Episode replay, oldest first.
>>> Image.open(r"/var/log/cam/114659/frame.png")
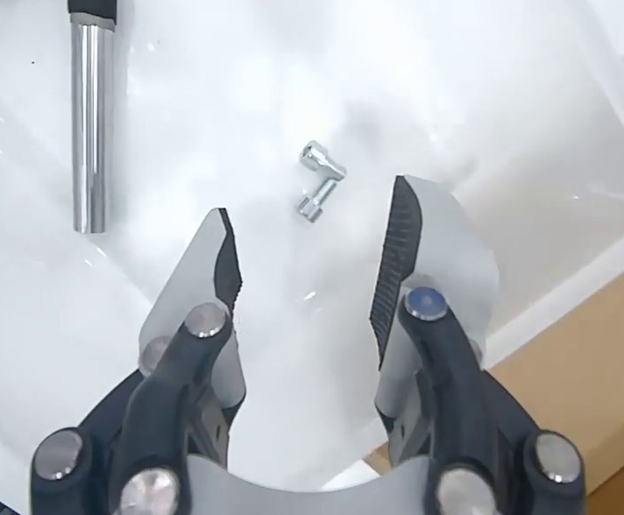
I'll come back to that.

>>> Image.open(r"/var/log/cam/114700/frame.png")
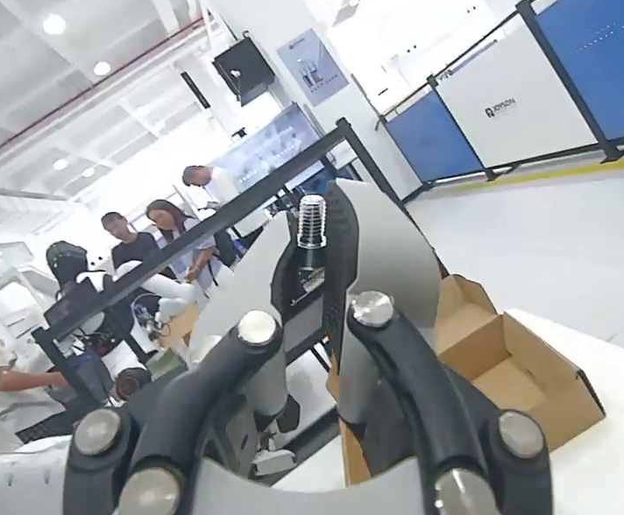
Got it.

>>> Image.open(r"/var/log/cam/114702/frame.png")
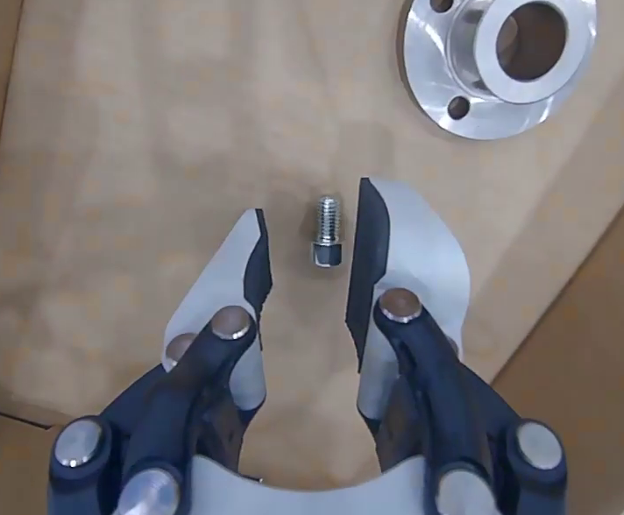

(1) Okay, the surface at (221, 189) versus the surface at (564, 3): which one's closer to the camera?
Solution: The surface at (564, 3)
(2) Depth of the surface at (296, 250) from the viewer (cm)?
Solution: 14.7 cm
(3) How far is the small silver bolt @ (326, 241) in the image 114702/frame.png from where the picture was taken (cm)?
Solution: 13.7 cm
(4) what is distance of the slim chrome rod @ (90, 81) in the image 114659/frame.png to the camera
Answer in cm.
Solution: 16.9 cm
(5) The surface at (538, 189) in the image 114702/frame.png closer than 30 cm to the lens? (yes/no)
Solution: Yes
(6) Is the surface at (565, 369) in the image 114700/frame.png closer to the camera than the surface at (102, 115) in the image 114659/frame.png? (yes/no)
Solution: No
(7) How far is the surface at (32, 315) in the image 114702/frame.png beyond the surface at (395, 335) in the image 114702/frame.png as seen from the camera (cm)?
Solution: 7.5 cm
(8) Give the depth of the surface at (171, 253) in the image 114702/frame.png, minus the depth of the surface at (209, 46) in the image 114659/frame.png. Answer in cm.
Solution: -3.0 cm
